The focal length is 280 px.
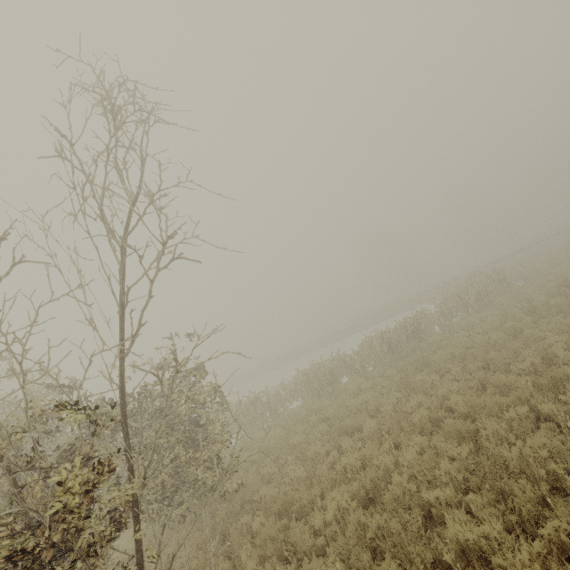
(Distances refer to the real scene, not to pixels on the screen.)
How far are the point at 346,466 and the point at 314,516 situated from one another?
4.87ft

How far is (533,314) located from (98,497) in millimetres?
15180

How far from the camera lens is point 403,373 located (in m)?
13.2

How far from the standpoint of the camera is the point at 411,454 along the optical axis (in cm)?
636

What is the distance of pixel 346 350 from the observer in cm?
3297

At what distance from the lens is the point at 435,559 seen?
14.0 ft

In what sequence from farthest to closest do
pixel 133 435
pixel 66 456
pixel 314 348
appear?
pixel 314 348
pixel 133 435
pixel 66 456

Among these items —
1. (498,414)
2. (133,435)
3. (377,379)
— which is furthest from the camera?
(377,379)

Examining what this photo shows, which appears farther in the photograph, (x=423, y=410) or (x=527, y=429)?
(x=423, y=410)

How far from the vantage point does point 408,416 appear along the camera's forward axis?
27.0 ft

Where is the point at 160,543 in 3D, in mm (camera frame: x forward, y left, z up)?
(3566, 1555, -3238)

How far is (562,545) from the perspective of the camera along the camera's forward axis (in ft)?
12.1

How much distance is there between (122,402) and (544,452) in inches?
262

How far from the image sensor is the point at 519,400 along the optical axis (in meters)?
7.20

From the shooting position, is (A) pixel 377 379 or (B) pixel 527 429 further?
(A) pixel 377 379

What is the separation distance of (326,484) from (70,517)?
565cm

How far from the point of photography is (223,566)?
19.3ft

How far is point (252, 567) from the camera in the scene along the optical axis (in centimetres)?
566

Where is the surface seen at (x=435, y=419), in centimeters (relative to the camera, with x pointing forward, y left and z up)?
(805, -426, -378)

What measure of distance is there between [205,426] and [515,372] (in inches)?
378

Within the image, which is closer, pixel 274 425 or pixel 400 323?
pixel 274 425

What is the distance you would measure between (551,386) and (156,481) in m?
9.65

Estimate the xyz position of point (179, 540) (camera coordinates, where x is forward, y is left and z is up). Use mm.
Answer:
(7348, 2721, -6578)
